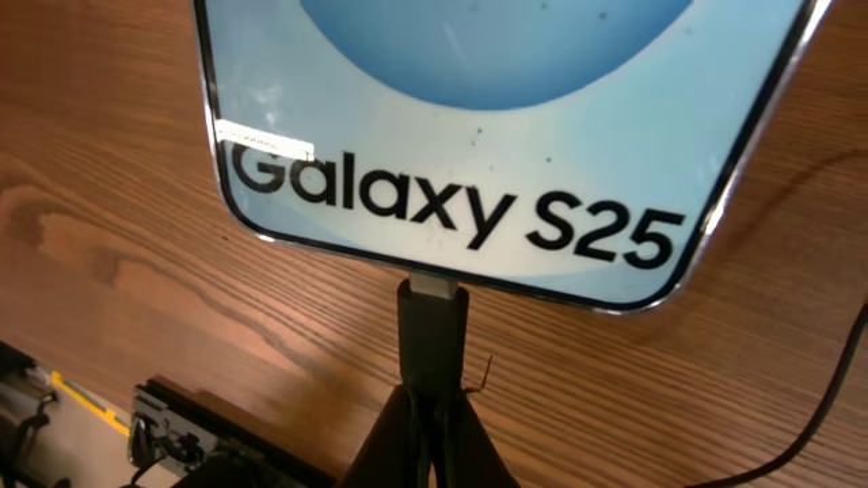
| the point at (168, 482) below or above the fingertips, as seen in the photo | below |
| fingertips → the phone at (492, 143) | 2.4 in |
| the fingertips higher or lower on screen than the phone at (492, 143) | lower |
